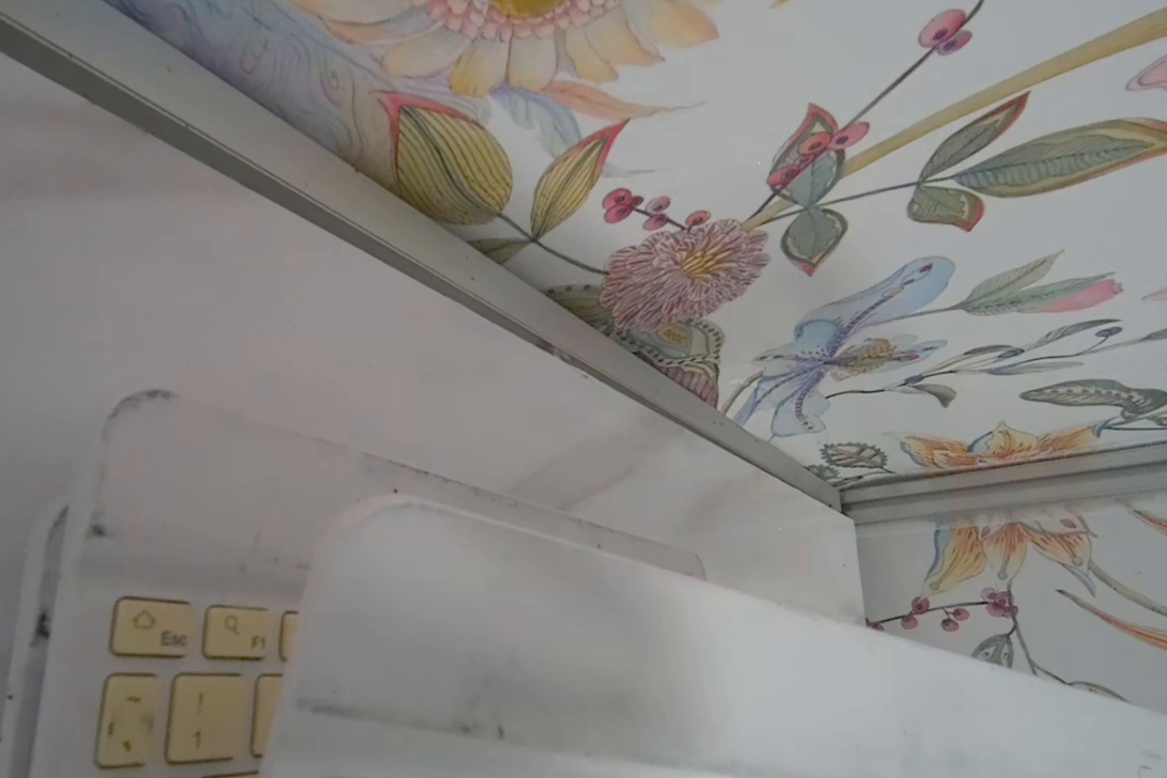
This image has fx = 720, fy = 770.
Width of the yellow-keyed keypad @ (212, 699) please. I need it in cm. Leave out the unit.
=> 1.3
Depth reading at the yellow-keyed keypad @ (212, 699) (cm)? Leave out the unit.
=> 12.0
